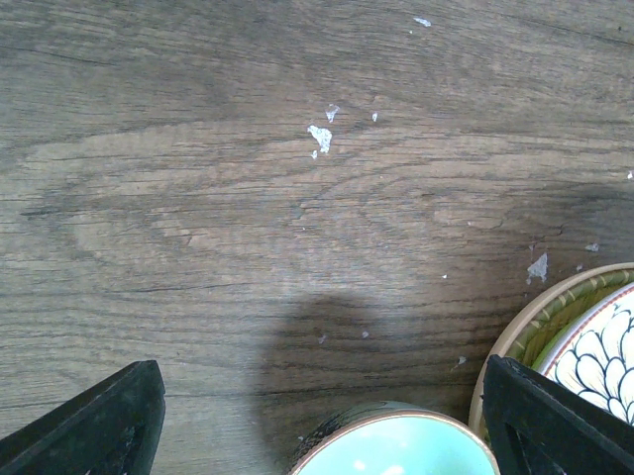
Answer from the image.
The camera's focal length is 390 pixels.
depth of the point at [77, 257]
Looks like 19.4 cm.
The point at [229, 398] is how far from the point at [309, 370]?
About 4.8 cm, straight-line.
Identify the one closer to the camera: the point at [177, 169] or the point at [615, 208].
The point at [177, 169], by the look of it.
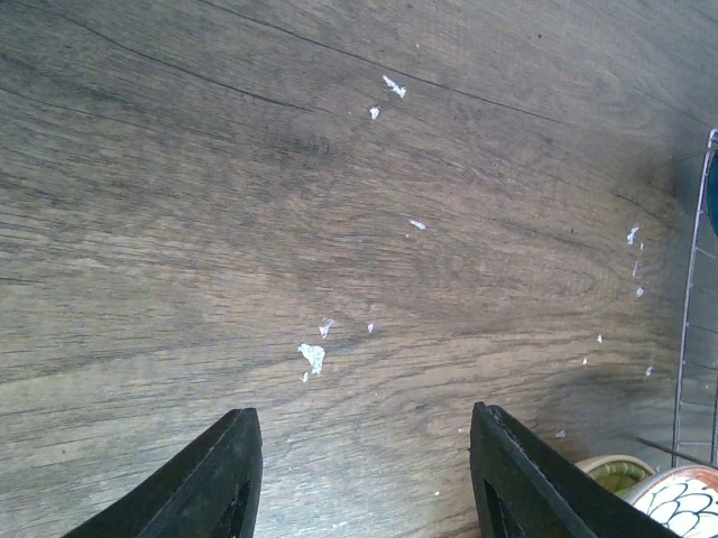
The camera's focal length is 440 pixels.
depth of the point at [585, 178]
Looks like 30.7 cm.
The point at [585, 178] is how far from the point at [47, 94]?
About 30.8 cm, straight-line.
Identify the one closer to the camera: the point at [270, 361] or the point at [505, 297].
The point at [270, 361], by the look of it.
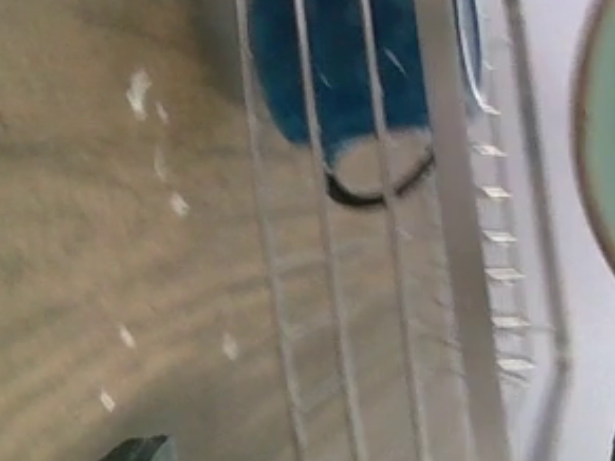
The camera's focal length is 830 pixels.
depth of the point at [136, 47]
Looks like 30.7 cm.
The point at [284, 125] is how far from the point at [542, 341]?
About 45.6 cm, straight-line.
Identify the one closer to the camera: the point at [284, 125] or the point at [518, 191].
The point at [284, 125], by the look of it.
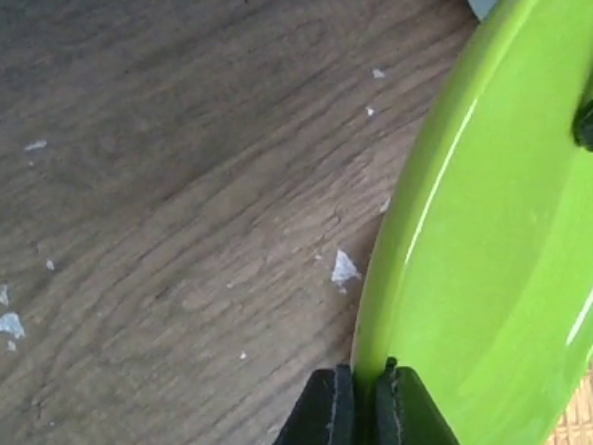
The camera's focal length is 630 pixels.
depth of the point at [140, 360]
Looks like 32.0 cm.
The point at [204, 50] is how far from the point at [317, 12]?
About 6.7 cm, straight-line.
